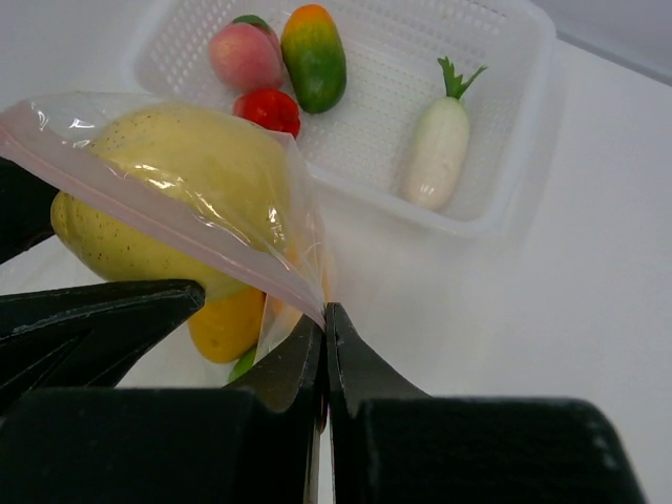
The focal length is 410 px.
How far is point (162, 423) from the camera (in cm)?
3.2
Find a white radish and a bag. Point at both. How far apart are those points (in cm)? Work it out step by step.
White radish: pixel (439, 146), depth ≈ 40.1 cm
Bag: pixel (179, 189), depth ≈ 12.5 cm
Difference across the image ≈ 17.2 cm
Depth difference = 40.1 - 12.5 = 27.6 cm
Distance = sqrt(difference across the image^2 + depth difference^2) = sqrt(17.2^2 + 27.6^2) = 32.5 cm
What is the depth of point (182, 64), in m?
0.398
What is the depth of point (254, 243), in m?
0.134
